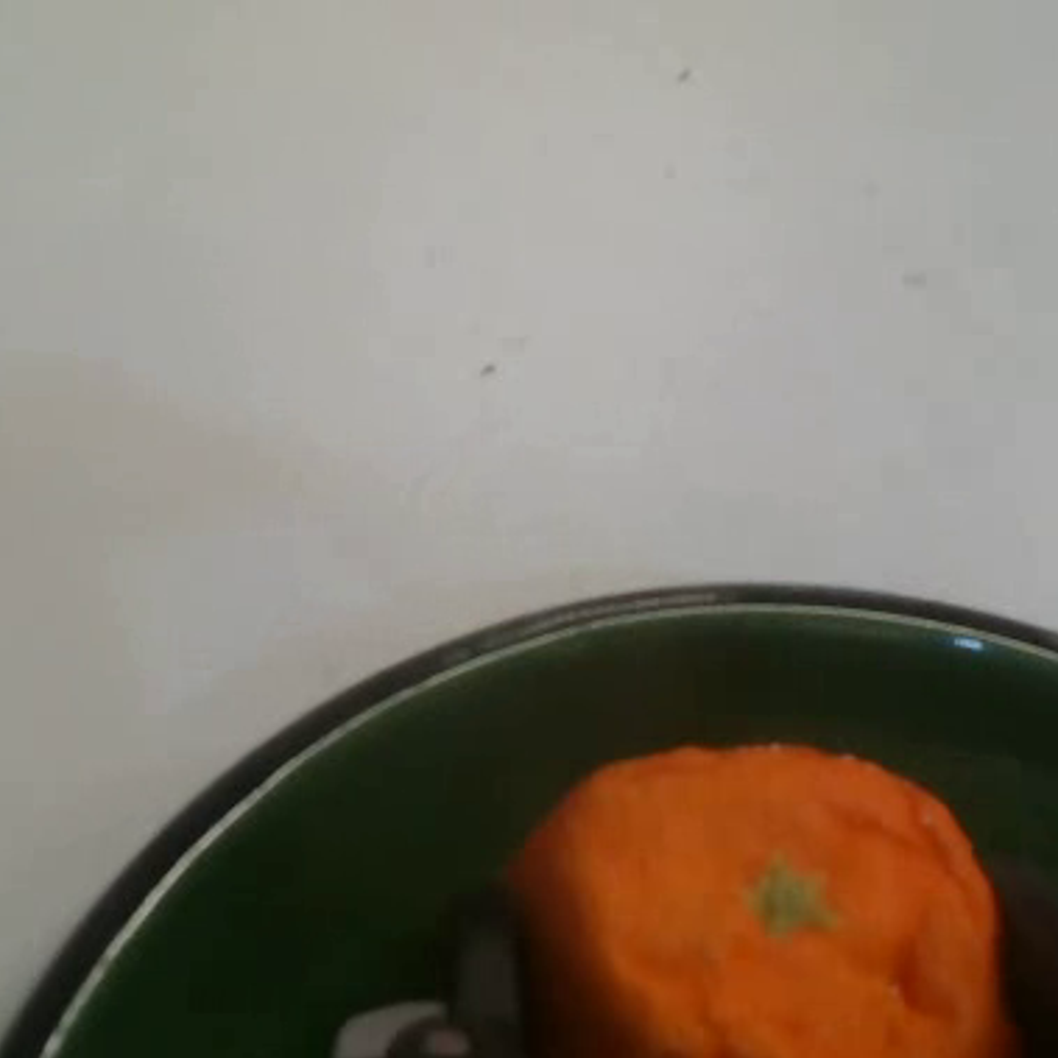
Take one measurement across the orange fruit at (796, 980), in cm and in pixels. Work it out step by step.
Physical size ≈ 4.5 cm
Endpoints: (537, 1014), (1000, 955)
Size in pixels = √((1000 - 537)² + (1014 - 955)²) = 467 px
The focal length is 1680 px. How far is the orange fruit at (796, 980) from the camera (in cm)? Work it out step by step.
Distance from the camera = focal length × physical size / size in pixels = 1680 × 4.5 / 467 = 16.2 cm
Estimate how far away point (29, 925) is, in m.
0.220
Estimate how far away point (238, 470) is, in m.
0.268
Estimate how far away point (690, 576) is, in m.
0.274
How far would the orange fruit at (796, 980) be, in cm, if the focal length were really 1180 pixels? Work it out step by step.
Distance from the camera = focal length × physical size / size in pixels = 1180 × 4.5 / 467 = 11.4 cm
